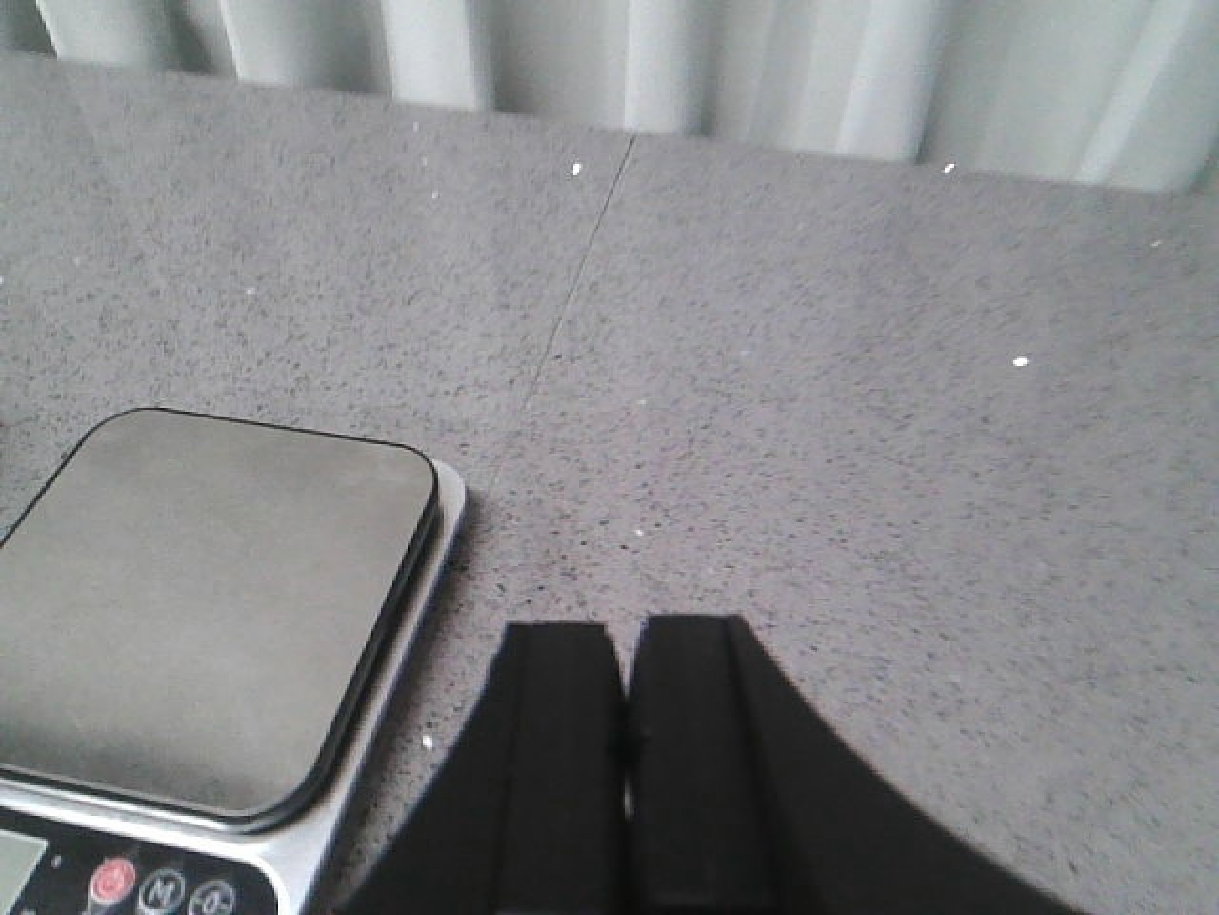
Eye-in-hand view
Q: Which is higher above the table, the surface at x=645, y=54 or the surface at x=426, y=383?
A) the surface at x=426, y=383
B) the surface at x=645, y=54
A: B
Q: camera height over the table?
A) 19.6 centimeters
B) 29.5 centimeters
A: B
